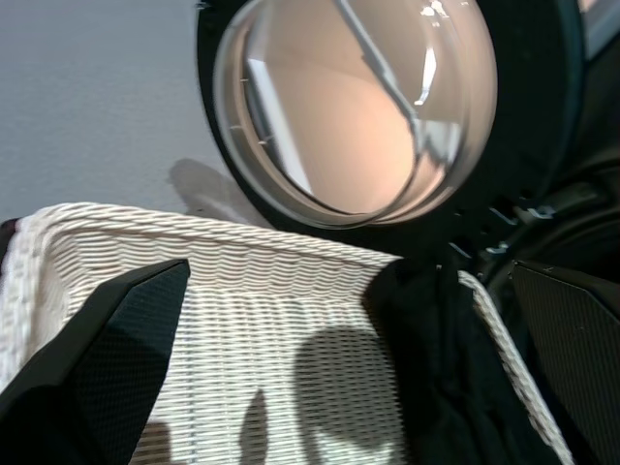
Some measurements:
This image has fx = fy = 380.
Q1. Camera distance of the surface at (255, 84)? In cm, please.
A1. 43.7 centimeters

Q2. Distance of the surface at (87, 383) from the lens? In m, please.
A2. 0.067 meters

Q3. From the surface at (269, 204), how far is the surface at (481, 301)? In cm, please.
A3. 28.0 centimeters

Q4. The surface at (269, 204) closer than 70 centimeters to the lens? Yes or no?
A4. Yes

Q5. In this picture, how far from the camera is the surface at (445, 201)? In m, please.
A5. 0.396 meters

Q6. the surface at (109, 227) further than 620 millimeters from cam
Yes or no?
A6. No

